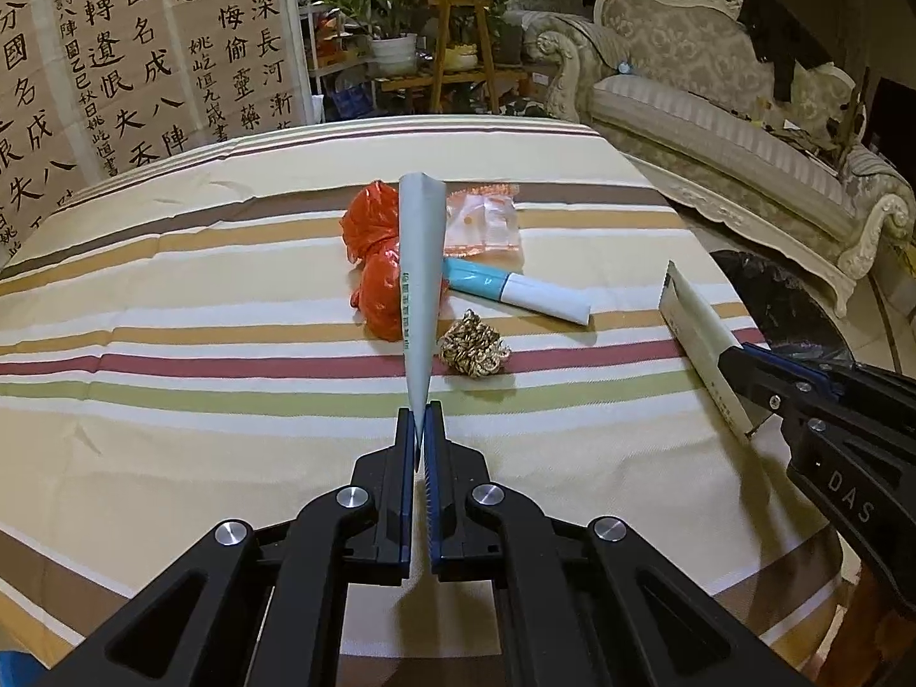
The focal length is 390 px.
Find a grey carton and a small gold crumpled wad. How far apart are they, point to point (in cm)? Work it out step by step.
Grey carton: at (423, 271), depth ≈ 12.4 cm
Small gold crumpled wad: at (470, 349), depth ≈ 16.5 cm
Difference across the image ≈ 3.4 cm
Depth difference = 16.5 − 12.4 = 4.1 cm
Distance = √(difference across the image² + depth difference²) = √(3.4² + 4.1²) = 5.3 cm
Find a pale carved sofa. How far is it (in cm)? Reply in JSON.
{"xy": [699, 85], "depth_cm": 128.4}
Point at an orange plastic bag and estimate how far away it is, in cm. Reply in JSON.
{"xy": [378, 258], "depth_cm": 18.2}
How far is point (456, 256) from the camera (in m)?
0.220
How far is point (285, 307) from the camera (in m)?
0.203
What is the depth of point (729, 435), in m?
0.133
